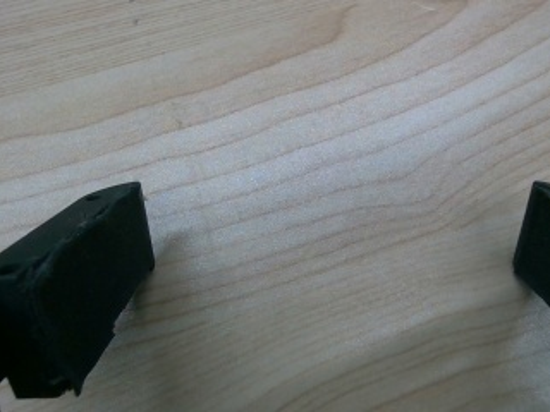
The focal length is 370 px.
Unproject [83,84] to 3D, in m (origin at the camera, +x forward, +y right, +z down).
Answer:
(0.126, -0.062, -0.039)

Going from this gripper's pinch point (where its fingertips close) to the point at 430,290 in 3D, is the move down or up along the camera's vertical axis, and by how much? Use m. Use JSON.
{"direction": "down", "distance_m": 0.021}

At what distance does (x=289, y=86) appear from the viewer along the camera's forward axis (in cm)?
12.1

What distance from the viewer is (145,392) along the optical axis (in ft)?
0.301

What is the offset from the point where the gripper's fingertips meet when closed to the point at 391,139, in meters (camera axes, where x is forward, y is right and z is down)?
(0.002, 0.016, -0.022)

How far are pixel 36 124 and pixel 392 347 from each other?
123 mm

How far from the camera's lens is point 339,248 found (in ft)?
0.332

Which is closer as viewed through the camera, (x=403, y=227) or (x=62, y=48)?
(x=403, y=227)

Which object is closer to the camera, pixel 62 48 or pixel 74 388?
pixel 74 388

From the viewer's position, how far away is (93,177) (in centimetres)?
11.4

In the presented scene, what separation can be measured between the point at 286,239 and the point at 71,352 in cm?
5.6

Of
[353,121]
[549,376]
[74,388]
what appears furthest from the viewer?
[353,121]

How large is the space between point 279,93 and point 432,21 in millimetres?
63

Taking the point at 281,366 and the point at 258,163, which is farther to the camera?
the point at 258,163

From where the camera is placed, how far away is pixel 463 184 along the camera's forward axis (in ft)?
0.345

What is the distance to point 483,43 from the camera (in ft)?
0.406

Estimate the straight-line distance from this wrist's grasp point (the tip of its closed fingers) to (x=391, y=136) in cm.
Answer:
2.9

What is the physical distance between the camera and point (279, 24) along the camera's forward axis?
0.432 feet

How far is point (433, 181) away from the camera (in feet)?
0.349

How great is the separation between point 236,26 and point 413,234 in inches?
3.68

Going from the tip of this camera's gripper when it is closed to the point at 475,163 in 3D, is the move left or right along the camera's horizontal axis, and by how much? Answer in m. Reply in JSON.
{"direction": "right", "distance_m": 0.041}

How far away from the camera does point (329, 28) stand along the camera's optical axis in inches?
5.11

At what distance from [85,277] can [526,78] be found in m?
0.139

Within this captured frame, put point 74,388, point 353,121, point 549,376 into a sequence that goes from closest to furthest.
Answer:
point 74,388 → point 549,376 → point 353,121

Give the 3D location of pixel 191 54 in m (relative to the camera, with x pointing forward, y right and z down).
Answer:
(0.129, -0.028, -0.051)

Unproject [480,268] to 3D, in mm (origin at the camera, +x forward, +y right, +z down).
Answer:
(96, 56, 17)

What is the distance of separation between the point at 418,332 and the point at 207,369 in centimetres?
5.4
